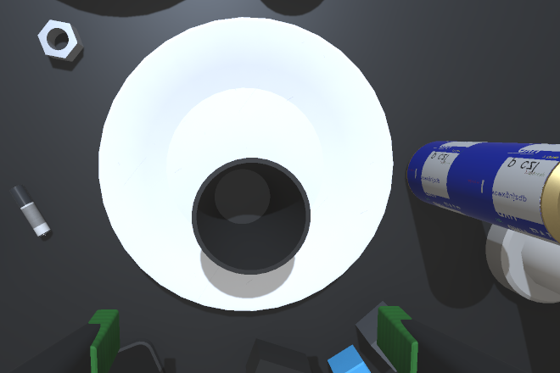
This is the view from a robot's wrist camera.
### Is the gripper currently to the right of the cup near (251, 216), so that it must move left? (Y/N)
N

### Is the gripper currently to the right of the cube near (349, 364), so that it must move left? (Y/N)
N

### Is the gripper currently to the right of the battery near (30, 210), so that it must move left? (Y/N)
Y

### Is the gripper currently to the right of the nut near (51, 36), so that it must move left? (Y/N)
Y

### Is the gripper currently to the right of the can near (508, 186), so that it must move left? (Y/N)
N

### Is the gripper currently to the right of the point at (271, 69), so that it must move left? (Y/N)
N

